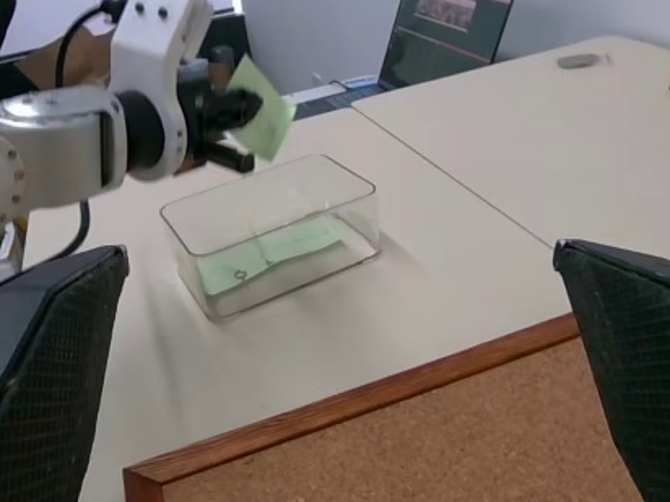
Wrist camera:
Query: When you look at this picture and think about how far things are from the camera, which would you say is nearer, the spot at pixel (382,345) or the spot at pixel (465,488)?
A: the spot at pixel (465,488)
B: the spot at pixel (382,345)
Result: A
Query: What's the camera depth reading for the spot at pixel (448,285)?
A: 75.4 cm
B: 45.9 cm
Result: B
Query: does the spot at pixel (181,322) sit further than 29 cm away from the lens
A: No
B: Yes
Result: B
